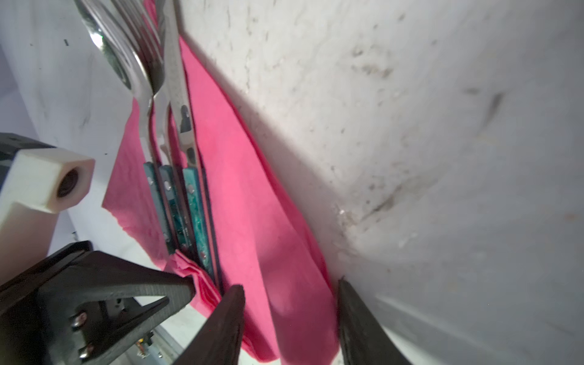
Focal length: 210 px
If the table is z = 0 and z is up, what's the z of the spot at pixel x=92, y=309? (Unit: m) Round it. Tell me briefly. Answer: It's 0.06 m up.
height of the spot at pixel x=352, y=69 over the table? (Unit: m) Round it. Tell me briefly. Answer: Its height is 0.00 m.
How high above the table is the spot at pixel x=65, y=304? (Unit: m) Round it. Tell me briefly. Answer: It's 0.07 m up.
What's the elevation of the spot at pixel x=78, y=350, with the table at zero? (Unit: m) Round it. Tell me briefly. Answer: Its height is 0.08 m.
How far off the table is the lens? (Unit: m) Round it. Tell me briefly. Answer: It's 0.08 m up.
